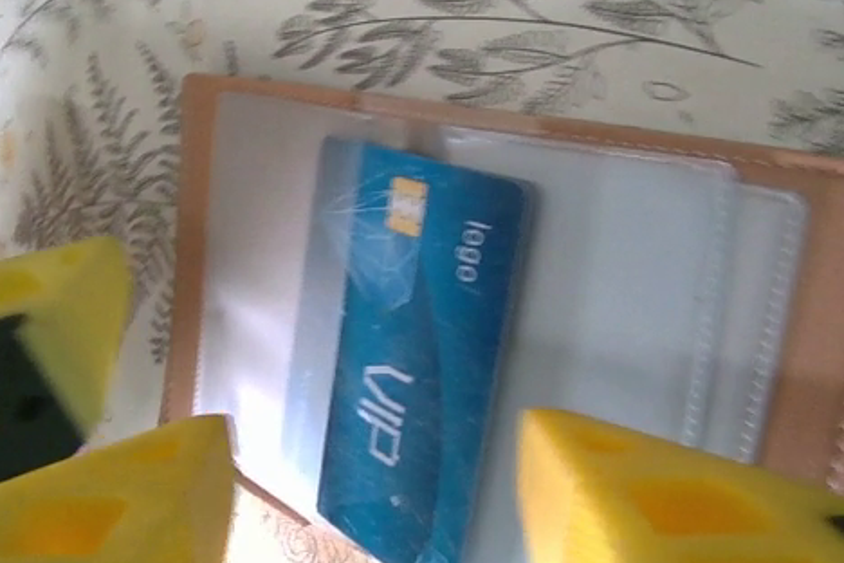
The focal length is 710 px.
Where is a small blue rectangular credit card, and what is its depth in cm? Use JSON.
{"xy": [439, 228], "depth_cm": 14.2}
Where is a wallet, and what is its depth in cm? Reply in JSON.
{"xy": [715, 287], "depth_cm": 11.6}
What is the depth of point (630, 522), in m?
0.063
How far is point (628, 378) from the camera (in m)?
0.125
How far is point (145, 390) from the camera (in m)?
0.222
